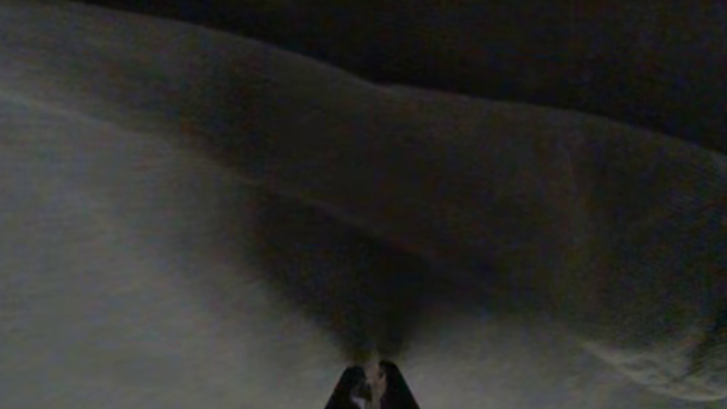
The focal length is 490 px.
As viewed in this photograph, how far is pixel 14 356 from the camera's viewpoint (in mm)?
103

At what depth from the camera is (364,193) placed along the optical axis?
9.4cm

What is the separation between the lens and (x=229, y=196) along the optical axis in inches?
3.73

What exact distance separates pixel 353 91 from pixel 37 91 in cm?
5.7

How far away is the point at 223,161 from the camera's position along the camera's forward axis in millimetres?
93

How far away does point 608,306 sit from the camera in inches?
4.10

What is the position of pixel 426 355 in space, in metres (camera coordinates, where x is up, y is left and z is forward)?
(-0.033, -0.014, 0.106)

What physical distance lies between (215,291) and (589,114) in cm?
8.1

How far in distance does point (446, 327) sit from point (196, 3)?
0.079m

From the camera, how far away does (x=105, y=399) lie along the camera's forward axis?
0.106 meters

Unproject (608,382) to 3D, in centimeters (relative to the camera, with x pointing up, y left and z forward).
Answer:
(-4.1, -5.6, 11.0)

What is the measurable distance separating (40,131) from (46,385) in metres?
0.055

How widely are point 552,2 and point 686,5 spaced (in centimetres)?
2.5

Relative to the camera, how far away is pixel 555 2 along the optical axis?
0.089 m

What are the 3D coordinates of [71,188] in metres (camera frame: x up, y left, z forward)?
(0.003, 0.056, 0.094)

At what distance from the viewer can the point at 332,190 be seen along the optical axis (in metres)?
0.094

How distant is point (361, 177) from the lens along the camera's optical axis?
0.093 meters
